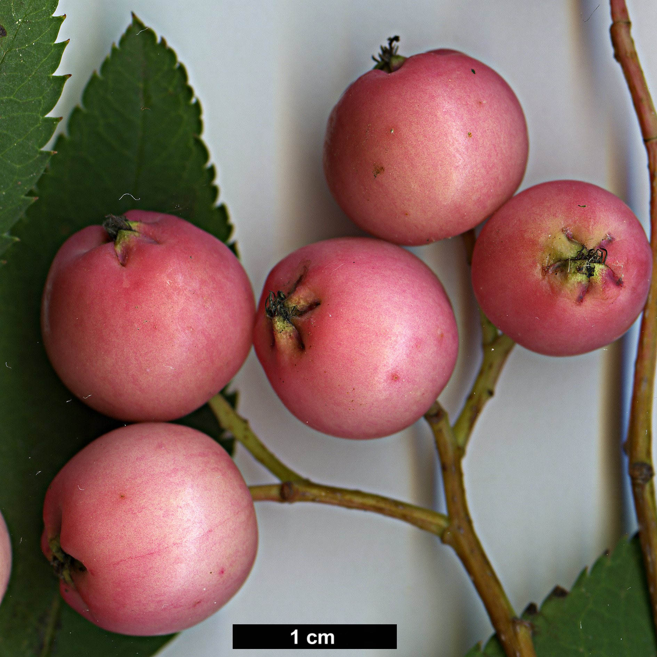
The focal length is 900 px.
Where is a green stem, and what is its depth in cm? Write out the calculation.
Pixel: (313, 489)
Opposite edges: (209, 402), (439, 533)
Span in the image = sqrt((439 - 209)^2 + (533 - 402)^2) = 265 px
True span: about 1.7 cm
Distance = focal length * true span / span in the image = 900 * 1.7 / 265 = 5.8 cm
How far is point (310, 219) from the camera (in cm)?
6.2
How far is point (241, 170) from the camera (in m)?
0.062
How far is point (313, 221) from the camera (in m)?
0.062
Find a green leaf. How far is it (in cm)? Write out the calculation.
Pixel: (131, 146)
Opposite edges: (53, 256), (169, 49)
Span in the image = sqrt((169 - 53)^2 + (256 - 49)^2) = 237 px
True span: about 1.6 cm
Distance = focal length * true span / span in the image = 900 * 1.6 / 237 = 6.1 cm
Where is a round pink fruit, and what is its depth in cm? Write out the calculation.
Pixel: (150, 529)
Opposite edges: (63, 594), (234, 466)
Span in the image = sqrt((234 - 63)^2 + (594 - 466)^2) = 214 px
True span: about 1.2 cm
Distance = focal length * true span / span in the image = 900 * 1.2 / 214 = 5.0 cm
